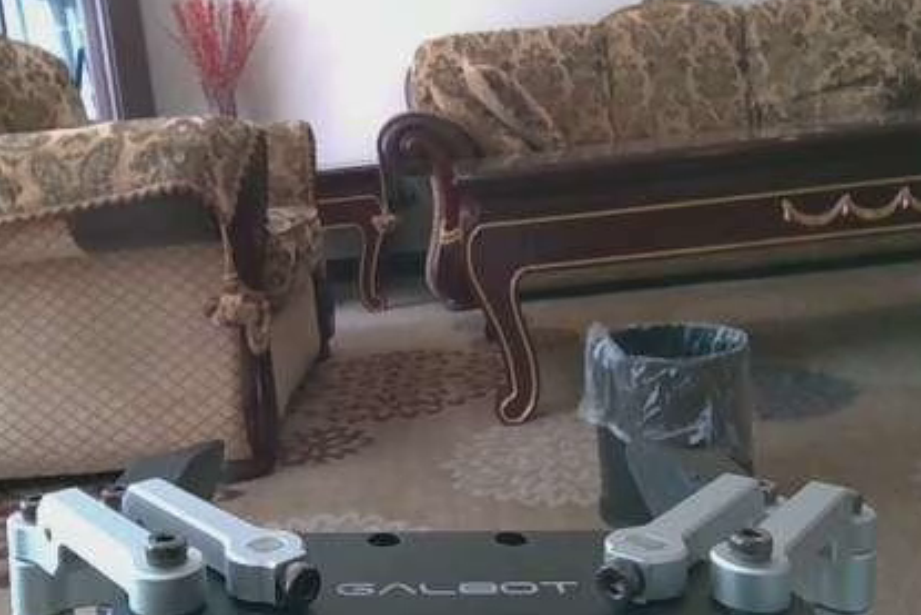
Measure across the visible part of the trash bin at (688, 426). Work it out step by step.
Actual size: about 20.6 cm
Edges: (595, 426), (751, 426)
Apparent size = 751 - 595 = 156 px
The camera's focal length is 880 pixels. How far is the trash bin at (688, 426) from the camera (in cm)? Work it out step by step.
Depth = focal length * actual size / apparent size = 880 * 20.6 / 156 = 116.2 cm
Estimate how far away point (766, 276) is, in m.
2.868
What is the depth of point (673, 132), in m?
3.319
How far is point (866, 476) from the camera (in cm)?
133.1
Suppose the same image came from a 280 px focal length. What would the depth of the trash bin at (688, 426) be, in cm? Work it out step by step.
Depth = focal length * actual size / apparent size = 280 * 20.6 / 156 = 37.0 cm
